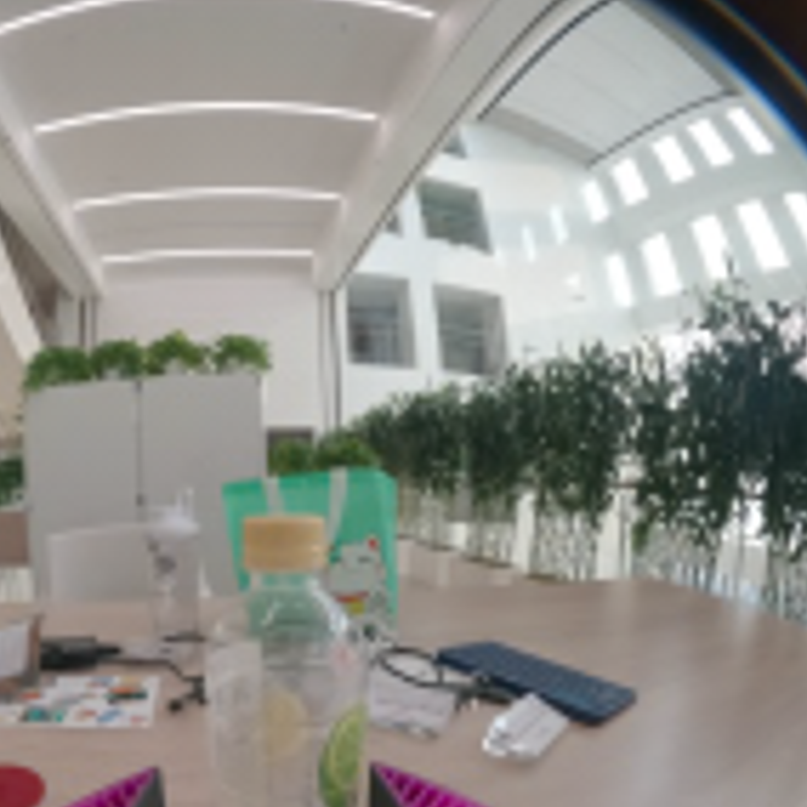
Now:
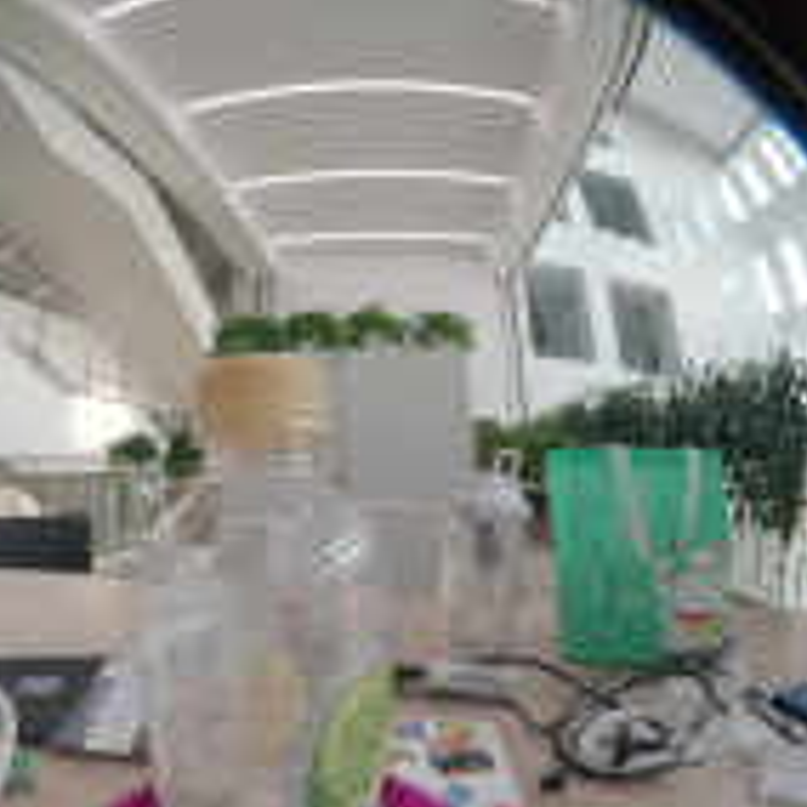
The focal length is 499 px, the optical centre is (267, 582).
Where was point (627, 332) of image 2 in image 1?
[453, 336]
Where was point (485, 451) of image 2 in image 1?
[273, 463]
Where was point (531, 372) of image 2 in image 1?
[347, 380]
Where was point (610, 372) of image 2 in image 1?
[429, 376]
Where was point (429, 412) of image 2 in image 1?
[222, 431]
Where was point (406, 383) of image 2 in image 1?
[202, 405]
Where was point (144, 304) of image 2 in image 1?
out of view
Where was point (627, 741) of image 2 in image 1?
hidden
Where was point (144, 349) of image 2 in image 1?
out of view
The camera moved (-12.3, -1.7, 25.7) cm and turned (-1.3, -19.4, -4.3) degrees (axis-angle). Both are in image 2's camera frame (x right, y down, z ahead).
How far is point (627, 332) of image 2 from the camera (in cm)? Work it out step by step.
Match in image 1: (453, 336)
Lens distortion: too large to triangulate
Estimated depth ≈ 457.5 cm
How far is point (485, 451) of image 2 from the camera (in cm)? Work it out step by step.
Match in image 1: (273, 463)
Lens distortion: too large to triangulate
Estimated depth ≈ 277.3 cm
